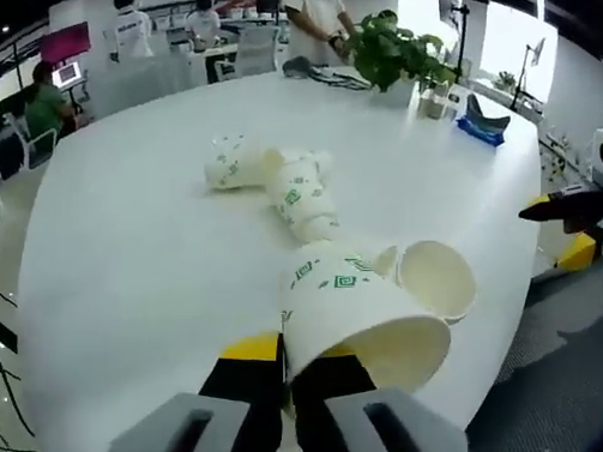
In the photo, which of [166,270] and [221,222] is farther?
[221,222]

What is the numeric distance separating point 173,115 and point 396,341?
78.2 cm

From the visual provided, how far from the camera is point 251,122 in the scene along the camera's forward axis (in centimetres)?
58.0

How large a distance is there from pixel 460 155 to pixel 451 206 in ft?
0.830

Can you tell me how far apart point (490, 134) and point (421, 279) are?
733 mm

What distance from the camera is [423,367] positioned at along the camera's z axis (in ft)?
0.307

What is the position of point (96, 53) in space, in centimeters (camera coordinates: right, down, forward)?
(-252.7, -214.8, 181.2)

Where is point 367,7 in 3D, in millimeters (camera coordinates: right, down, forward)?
(1726, -5162, 4261)

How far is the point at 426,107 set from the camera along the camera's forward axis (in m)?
0.721

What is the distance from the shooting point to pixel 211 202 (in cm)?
36.0

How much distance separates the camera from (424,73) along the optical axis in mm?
647

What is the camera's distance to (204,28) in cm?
282.4

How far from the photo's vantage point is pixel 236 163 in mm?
341

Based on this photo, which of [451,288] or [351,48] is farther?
[351,48]

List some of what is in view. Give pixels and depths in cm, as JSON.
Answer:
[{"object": "loose cup", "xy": [438, 277], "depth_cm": 18.9}, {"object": "potted plant", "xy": [396, 46], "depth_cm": 58.1}, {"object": "white table", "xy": [132, 285], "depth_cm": 24.6}]

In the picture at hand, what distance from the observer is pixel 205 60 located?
2.216m

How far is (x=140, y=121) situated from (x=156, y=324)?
2.211 feet

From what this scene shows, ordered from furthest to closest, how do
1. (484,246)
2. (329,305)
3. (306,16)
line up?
(306,16) → (484,246) → (329,305)
